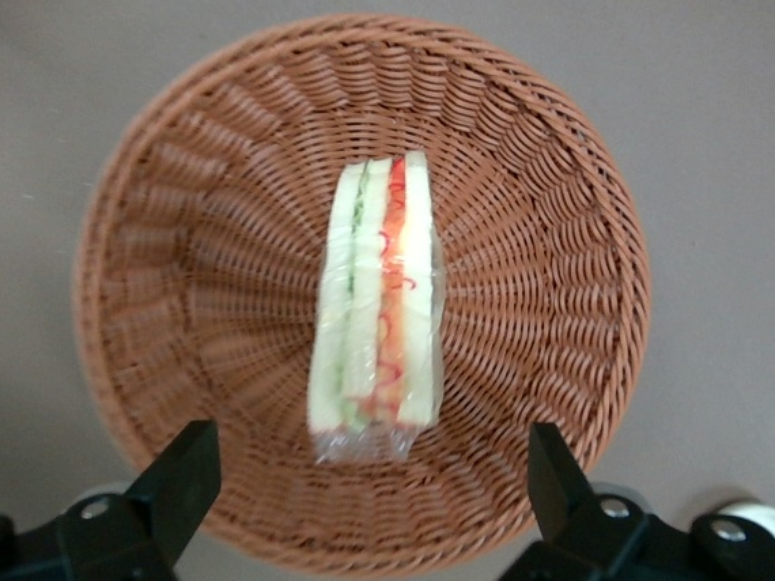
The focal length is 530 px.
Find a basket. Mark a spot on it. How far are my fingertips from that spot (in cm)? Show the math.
Where the fingertips would meet: at (377, 430), depth ≈ 16.3 cm
Basket: at (564, 200), depth ≈ 29.0 cm
Ahead = object depth − fingertip depth = 29.0 − 16.3 = 12.7 cm
Right of the fingertips ≈ 9.3 cm
Down from the fingertips ≈ -8.6 cm
Distance = √(ahead² + right² + down²) = √(12.7² + 9.3² + (-8.6)²) = 17.9 cm
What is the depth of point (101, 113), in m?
0.306
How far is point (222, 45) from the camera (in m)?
0.305
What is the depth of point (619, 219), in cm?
26.7
